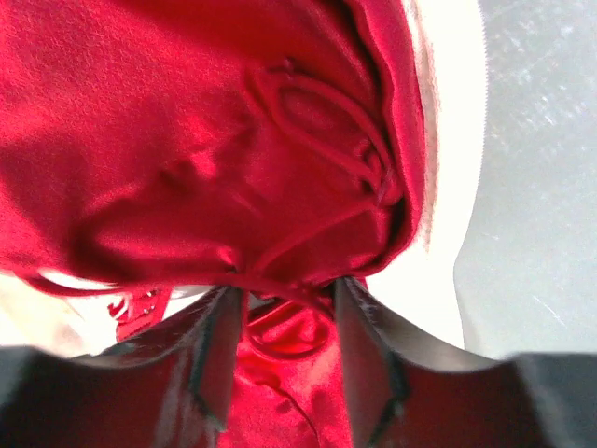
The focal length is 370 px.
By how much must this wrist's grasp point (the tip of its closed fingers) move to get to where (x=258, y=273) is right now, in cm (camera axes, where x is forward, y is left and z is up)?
(-1.7, 1.1, 0.4)

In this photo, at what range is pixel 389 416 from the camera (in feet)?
0.217

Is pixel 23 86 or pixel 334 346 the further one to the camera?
pixel 334 346

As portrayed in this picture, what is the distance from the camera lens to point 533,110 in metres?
0.121

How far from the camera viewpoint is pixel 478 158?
5.14 inches

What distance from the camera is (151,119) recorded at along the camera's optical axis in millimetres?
121

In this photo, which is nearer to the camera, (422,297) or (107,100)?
(107,100)

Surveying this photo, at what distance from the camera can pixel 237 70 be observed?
114mm

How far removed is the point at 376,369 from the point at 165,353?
4.3cm

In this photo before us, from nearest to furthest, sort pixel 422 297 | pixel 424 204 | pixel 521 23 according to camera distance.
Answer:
pixel 521 23
pixel 424 204
pixel 422 297

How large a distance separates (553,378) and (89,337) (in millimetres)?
196

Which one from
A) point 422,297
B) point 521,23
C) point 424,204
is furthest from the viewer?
point 422,297

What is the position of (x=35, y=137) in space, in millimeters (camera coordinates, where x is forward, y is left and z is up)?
(123, 89, 30)

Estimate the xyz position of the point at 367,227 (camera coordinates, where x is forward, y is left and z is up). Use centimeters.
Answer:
(12.6, -2.4, 0.0)

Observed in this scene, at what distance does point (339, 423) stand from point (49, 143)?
17.6cm

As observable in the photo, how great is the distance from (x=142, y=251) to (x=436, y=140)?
0.366 feet

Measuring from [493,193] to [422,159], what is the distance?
36 mm

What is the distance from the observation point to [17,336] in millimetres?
199

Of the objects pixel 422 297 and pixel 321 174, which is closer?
pixel 321 174

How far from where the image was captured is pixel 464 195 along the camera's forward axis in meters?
0.138

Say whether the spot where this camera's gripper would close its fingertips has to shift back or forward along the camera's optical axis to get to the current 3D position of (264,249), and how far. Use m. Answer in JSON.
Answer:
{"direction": "back", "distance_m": 0.019}

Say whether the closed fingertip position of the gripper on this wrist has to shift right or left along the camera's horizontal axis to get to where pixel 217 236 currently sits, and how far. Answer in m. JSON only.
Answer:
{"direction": "left", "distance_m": 0.025}

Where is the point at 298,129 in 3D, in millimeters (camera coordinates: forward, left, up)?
(118, 0, 32)

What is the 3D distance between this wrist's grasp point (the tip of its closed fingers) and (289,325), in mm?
20

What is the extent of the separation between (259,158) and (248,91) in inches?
0.85

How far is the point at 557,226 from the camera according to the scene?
13.7cm

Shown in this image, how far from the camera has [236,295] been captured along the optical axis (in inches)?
4.92
